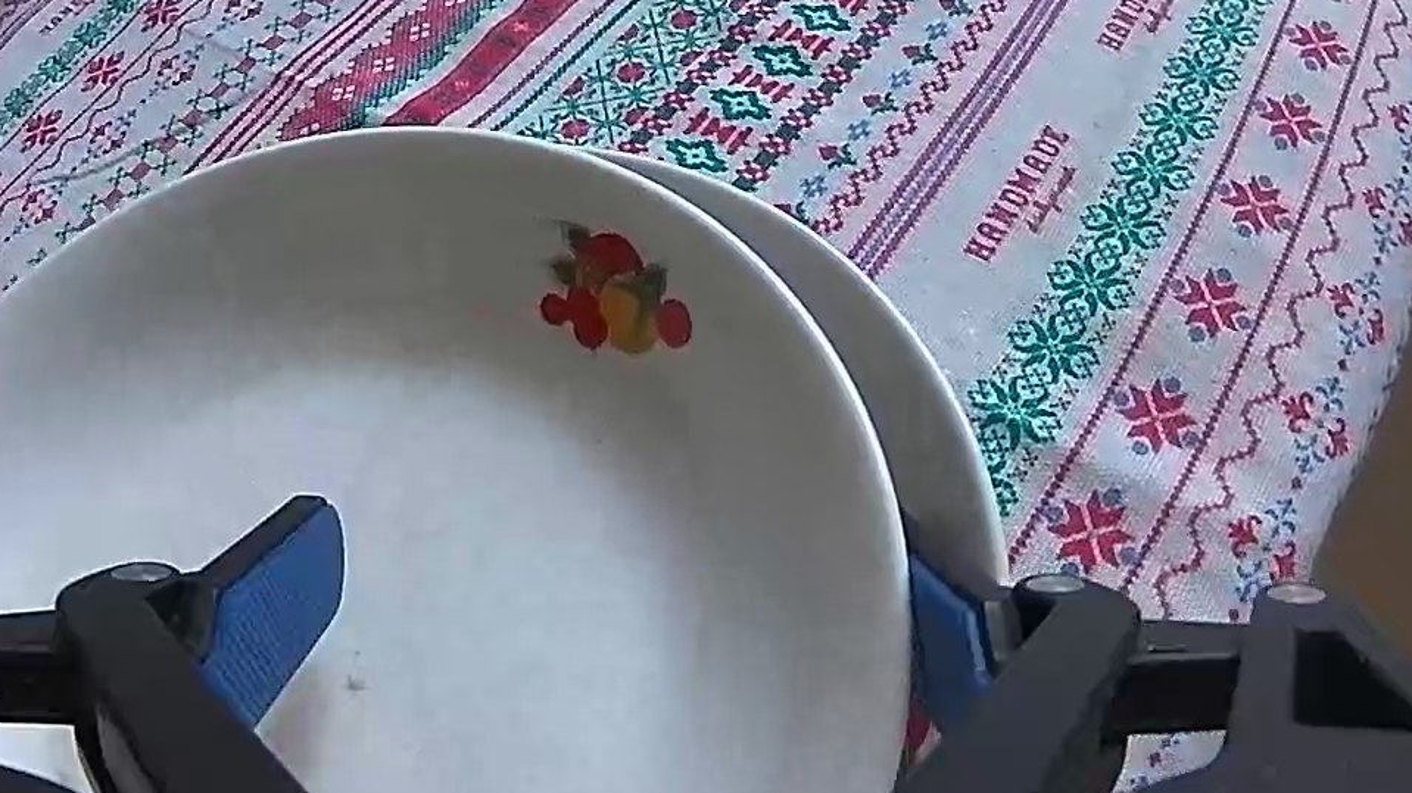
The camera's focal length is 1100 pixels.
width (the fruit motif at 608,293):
1.5 cm.
